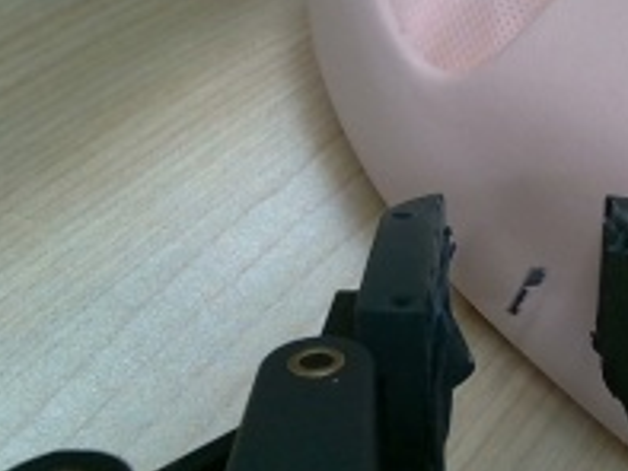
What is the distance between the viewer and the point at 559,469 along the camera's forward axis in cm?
13.8

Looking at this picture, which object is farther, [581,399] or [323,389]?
[581,399]

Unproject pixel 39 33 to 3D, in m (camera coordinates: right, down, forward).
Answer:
(-0.057, -0.043, 0.163)

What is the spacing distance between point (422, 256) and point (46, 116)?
0.332 feet

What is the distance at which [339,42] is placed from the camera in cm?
13.2

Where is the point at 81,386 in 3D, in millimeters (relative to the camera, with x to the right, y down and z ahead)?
(-42, 28, 138)

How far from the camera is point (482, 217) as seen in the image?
11.7 centimetres

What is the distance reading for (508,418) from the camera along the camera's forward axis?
0.461 feet

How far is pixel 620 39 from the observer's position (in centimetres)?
11.1

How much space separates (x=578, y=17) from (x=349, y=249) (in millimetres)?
67

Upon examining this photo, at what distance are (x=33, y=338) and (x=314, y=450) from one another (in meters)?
0.094

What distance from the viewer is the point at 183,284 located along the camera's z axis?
5.76 inches

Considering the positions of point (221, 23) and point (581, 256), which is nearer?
point (581, 256)

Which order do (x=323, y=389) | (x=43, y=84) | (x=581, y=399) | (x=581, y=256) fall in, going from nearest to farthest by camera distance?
(x=323, y=389) → (x=581, y=256) → (x=581, y=399) → (x=43, y=84)

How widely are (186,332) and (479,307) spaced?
58mm

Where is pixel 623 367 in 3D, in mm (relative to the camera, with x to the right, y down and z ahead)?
(41, 18, 86)

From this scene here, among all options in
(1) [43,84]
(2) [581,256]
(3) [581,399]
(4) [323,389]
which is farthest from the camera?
(1) [43,84]

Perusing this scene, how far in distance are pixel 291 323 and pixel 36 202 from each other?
0.055 m

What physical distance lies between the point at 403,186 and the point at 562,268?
0.117 feet

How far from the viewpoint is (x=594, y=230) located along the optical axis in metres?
0.098

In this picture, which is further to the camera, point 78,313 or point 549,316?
point 78,313

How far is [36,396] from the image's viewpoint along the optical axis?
13.7 cm

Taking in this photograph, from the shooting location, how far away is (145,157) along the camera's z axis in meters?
0.155
